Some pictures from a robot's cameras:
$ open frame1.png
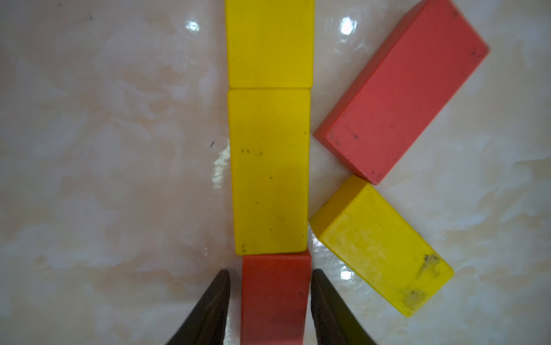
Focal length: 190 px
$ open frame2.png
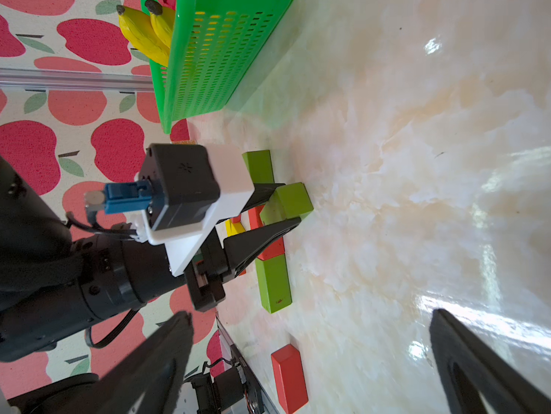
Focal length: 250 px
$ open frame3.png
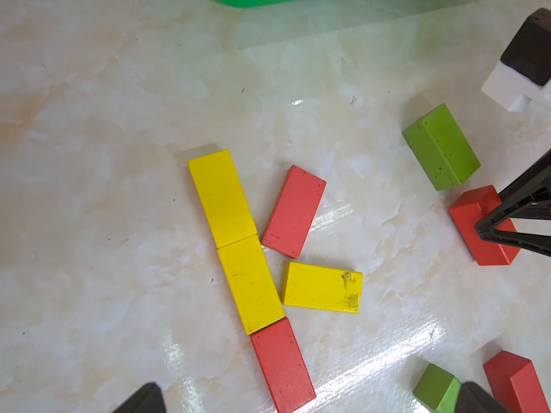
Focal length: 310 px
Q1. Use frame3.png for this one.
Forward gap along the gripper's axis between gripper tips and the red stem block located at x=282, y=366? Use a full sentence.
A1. Moving straight along its axis, the tool tip reaches the level of the red stem block located at x=282, y=366 after 90 millimeters.

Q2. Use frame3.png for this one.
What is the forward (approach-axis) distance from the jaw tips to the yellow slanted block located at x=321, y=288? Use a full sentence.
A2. Depth-wise, along the approach, the yellow slanted block located at x=321, y=288 lies in front of the fingers by 123 millimeters.

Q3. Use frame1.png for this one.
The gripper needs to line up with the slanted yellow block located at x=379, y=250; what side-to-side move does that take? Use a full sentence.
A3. The side offset from the fingertips to the slanted yellow block located at x=379, y=250 works out to 47 millimeters to the right.

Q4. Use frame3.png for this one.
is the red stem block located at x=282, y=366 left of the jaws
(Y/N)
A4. Y

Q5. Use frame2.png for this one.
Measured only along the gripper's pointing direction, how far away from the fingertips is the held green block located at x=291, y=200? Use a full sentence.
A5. Projected onto the approach axis, the distance from the fingertips to the held green block located at x=291, y=200 comes to 144 millimeters.

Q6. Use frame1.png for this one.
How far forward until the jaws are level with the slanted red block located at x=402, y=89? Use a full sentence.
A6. Only counting the approach direction, the slanted red block located at x=402, y=89 is forward of the fingertip plane by 14 millimeters.

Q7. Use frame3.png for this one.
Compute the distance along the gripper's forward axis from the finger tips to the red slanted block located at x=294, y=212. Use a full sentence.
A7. The approach depth from the fingertips to the red slanted block located at x=294, y=212 is about 146 millimeters.

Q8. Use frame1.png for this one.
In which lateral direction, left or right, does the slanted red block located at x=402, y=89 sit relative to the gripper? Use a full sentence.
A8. Horizontally, the slanted red block located at x=402, y=89 is offset from the gripper to the right.

